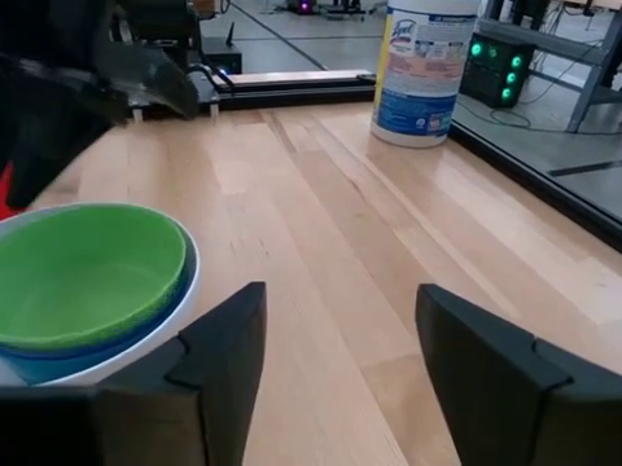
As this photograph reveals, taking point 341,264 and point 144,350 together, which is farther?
point 341,264

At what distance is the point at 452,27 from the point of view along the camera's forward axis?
477 mm

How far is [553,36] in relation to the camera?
312.7cm

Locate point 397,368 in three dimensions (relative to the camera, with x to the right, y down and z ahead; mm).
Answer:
(56, 89, 275)

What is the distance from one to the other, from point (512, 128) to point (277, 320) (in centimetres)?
324.9

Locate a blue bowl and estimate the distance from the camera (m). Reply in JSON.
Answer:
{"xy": [64, 360], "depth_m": 0.209}

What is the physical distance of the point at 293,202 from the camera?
43.6 cm

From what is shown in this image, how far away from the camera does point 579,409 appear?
53 mm

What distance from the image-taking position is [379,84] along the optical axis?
0.559m

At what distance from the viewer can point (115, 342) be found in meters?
0.214

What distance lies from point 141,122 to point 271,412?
0.478m

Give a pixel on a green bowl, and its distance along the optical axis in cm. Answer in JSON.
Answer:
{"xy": [69, 273], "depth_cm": 30.0}

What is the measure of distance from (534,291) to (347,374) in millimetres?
182

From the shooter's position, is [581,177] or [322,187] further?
[581,177]

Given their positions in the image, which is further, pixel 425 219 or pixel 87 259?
pixel 425 219

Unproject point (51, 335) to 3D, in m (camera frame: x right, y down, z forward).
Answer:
(-0.163, 0.065, 0.261)

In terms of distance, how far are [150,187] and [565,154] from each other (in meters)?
2.984

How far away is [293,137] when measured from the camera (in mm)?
570

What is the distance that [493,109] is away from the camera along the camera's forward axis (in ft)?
11.137
